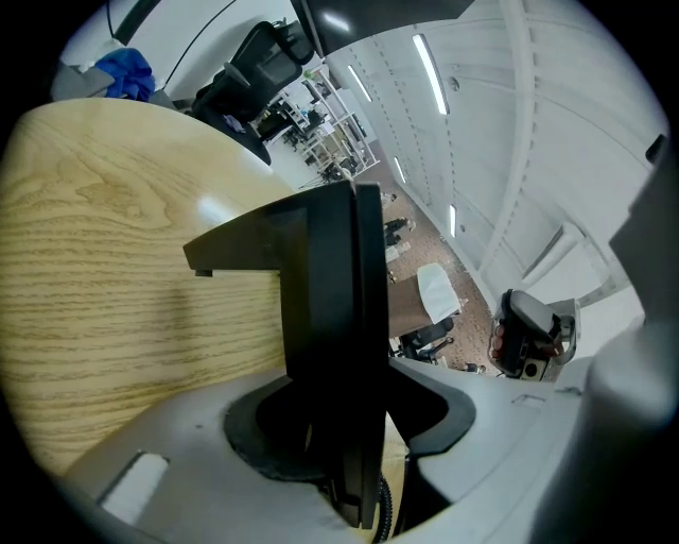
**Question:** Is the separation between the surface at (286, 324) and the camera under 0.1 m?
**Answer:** Yep

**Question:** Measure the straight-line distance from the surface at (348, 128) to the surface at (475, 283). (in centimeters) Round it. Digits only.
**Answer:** 548

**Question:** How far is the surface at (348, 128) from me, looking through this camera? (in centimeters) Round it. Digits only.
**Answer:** 359

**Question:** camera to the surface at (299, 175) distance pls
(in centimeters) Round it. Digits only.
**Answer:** 252

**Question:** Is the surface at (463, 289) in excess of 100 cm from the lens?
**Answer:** Yep

